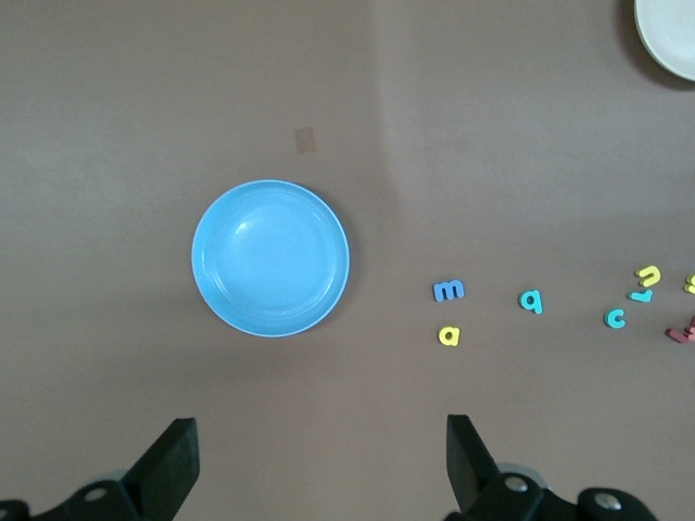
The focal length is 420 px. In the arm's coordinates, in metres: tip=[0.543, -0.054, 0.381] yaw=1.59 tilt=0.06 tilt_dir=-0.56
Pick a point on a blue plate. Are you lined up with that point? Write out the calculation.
Blue plate: at (272, 252)
Going straight down, the gripper lands at: (352, 272)
Offset right in the image ≈ -0.102 m
Offset up in the image ≈ 0.029 m
Image right, in the arm's axes = (cos(yaw), sin(yaw)) = (cos(1.59), sin(1.59)) = (-0.019, 1.000)
Image up, in the arm's axes = (-sin(yaw), cos(yaw)) = (-1.000, -0.019)
Move = offset right * image right + offset up * image up = -0.102 * (-0.019, 1.000) + 0.029 * (-1.000, -0.019) = (-0.027, -0.103) m
New position = tip + move = (0.543, -0.054) + (-0.027, -0.103) = (0.516, -0.157) m
Distance to move = sqrt((-0.027)^2 + (-0.103)^2) = 0.106 m
Lined up (within 0.02 m)? 0.106 >= 0.02, so no
